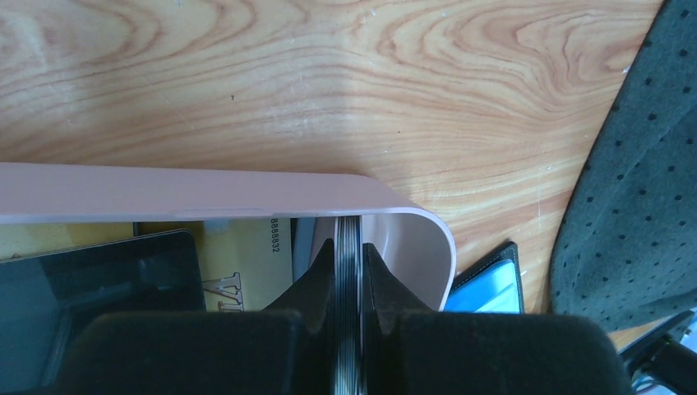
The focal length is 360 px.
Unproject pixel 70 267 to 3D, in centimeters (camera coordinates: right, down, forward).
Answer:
(-8.6, 2.0, 10.6)

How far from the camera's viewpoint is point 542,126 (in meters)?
0.208

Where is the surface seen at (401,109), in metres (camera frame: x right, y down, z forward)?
(0.021, -0.040, 0.157)

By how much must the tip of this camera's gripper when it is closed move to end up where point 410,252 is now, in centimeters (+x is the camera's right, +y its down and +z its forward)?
(2.6, 0.5, 1.3)

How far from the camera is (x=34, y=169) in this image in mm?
97

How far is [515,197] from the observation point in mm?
223

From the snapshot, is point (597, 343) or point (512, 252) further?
point (512, 252)

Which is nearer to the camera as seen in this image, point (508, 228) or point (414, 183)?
point (414, 183)

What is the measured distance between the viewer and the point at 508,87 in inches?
7.18

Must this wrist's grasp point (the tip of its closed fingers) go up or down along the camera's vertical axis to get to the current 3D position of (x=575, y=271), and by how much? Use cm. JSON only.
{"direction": "down", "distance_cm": 4.0}

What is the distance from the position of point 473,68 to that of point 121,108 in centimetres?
14.6

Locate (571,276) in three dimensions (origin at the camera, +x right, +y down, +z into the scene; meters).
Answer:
(0.176, 0.062, 0.286)

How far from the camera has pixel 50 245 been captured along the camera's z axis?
10.4cm

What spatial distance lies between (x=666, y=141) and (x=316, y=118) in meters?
0.260

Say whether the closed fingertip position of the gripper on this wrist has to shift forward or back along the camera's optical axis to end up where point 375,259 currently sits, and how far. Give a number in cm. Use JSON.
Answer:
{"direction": "back", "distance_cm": 3.1}

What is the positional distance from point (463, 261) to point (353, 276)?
0.132 m

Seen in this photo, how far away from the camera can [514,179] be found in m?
0.215

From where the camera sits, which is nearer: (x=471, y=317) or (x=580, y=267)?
(x=471, y=317)

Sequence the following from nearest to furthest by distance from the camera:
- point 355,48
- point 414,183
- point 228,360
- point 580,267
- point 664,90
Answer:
point 228,360 → point 355,48 → point 414,183 → point 664,90 → point 580,267

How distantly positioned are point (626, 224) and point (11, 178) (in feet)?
1.164

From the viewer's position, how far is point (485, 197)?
0.209 metres

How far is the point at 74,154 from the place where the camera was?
0.108 meters

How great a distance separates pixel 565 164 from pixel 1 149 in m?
0.276

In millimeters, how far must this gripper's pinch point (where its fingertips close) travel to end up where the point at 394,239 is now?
28

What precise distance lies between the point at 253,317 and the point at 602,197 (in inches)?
10.99

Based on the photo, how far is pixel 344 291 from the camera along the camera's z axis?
0.109m

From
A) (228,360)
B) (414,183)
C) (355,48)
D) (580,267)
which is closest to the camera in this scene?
(228,360)
